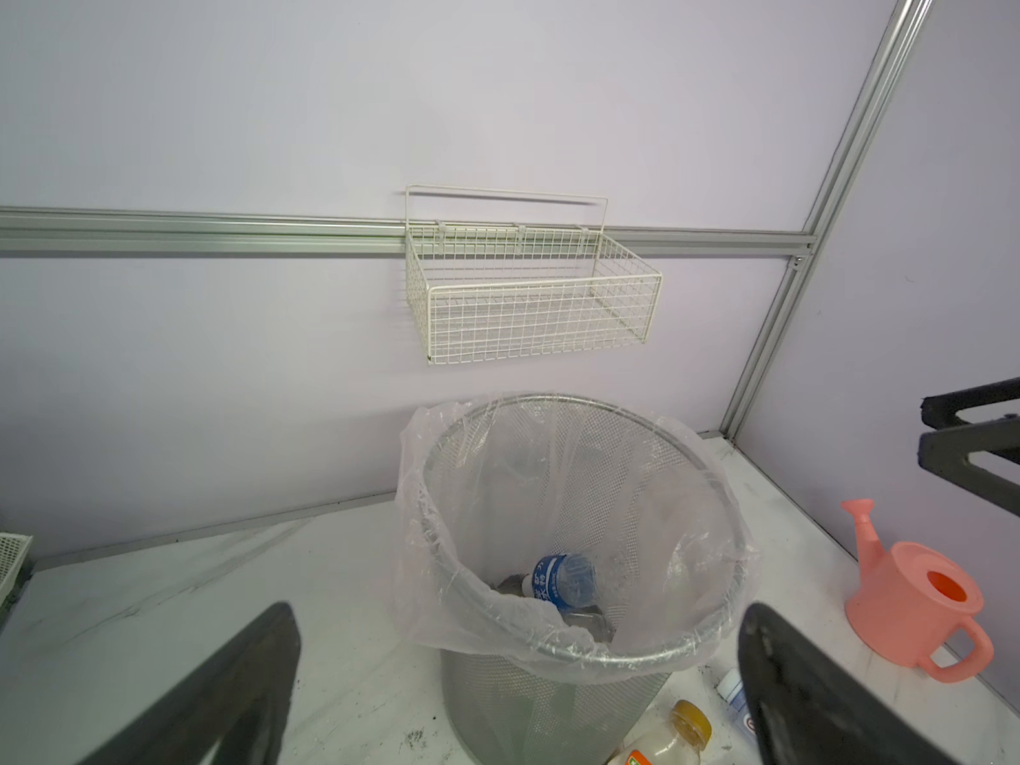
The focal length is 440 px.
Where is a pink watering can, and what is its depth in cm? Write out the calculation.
Position in the image: (919, 599)
Opposite edges: (867, 645), (938, 553)
Size in pixels = √((938 - 867)² + (645 - 553)²) = 116 px
True size ≈ 14.5 cm
Distance from the camera = focal length × true size / size in pixels = 440 × 14.5 / 116 = 55.0 cm
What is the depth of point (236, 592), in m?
0.544
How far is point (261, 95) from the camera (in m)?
0.414
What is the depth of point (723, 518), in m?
0.354
